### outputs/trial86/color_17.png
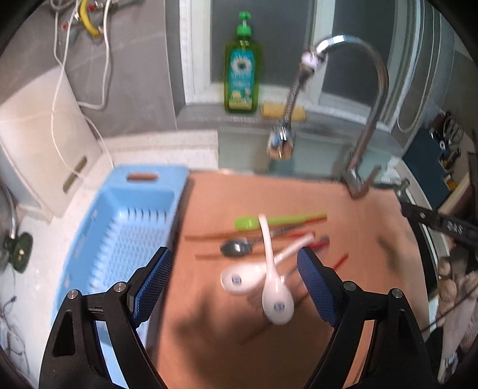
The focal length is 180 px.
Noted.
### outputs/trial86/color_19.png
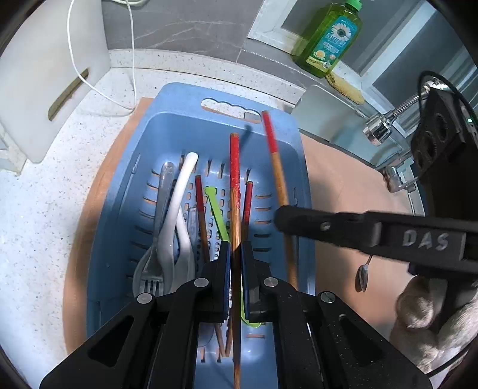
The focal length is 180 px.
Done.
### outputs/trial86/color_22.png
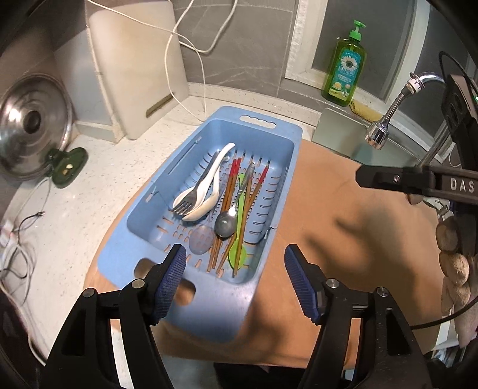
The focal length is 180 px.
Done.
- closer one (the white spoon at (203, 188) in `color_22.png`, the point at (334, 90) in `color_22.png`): the white spoon at (203, 188) in `color_22.png`
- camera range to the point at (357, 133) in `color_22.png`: 38.2 cm
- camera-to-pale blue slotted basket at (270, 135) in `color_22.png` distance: 31.6 cm
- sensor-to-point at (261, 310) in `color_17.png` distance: 21.8 cm
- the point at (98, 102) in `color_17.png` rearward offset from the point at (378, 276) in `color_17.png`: 12.5 cm
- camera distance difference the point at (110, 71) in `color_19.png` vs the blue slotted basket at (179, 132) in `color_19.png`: 6.5 cm
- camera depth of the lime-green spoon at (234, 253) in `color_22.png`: 25.2 cm
